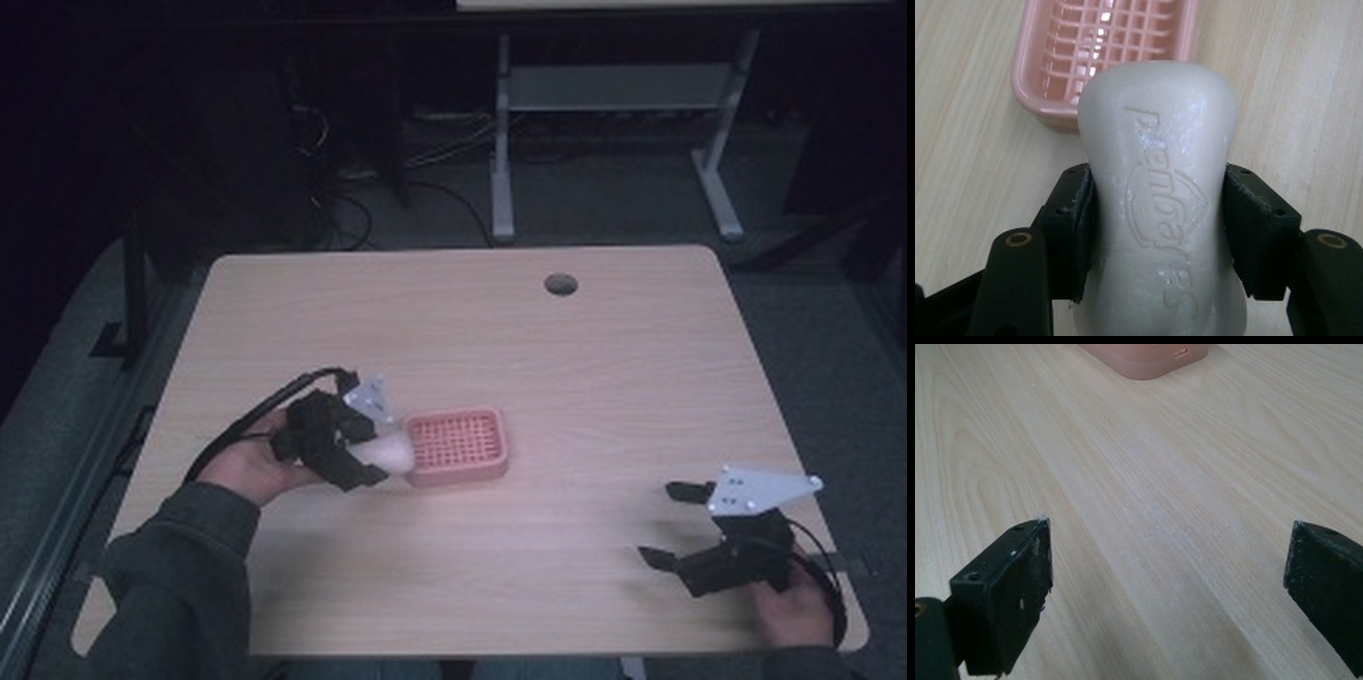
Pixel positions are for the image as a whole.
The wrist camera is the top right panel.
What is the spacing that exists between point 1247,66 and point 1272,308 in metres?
0.13

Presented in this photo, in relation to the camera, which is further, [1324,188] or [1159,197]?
[1324,188]

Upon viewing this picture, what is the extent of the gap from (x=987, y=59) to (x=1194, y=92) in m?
0.15

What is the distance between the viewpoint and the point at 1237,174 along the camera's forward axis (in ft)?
0.29

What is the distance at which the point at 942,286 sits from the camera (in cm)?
16.9

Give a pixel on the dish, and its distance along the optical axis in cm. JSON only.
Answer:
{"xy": [1044, 105], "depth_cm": 14.4}

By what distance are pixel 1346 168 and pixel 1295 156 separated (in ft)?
0.09

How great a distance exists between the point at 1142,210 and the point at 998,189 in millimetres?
127

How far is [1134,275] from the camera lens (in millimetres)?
73

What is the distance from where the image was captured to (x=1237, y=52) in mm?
174

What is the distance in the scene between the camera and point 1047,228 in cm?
6.9

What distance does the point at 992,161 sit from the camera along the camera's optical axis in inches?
6.89

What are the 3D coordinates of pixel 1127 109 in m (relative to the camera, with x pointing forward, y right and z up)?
(0.082, -0.003, 0.016)

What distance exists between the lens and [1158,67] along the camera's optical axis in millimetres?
89

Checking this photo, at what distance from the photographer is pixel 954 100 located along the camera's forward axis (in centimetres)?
18.1

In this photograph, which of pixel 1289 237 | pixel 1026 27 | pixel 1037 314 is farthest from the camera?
pixel 1026 27

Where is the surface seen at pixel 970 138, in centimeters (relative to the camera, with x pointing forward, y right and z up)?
(17.7, -10.1, 1.8)

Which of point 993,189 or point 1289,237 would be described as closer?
point 1289,237
